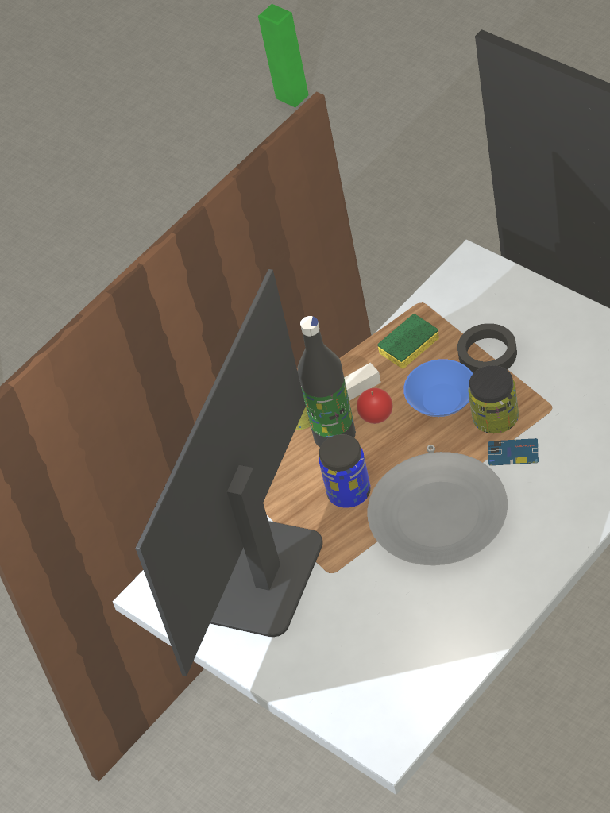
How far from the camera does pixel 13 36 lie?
240.99 inches

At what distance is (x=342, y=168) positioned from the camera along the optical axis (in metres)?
5.570

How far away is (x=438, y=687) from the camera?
3.422 meters

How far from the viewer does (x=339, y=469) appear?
359.3 cm

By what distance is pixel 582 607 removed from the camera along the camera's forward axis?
459.6 cm

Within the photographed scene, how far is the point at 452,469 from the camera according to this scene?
368.1 centimetres

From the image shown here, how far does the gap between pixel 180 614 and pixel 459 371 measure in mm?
793

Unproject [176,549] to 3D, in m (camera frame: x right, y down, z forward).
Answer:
(-0.195, 0.216, 3.228)

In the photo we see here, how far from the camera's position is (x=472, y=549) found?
3.562 m

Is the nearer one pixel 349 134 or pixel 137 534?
pixel 137 534

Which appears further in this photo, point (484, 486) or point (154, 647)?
point (154, 647)

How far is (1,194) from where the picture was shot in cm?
570.8

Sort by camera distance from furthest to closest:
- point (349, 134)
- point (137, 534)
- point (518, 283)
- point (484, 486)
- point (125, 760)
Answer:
point (349, 134), point (125, 760), point (137, 534), point (518, 283), point (484, 486)

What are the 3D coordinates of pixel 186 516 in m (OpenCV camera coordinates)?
(-0.181, 0.168, 3.242)

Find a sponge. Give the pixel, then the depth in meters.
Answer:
[408, 340], 3.863 meters

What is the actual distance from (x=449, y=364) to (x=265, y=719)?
1.100 metres

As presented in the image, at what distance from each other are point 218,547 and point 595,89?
102.8cm

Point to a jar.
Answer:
(493, 399)

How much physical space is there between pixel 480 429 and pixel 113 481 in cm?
75.5
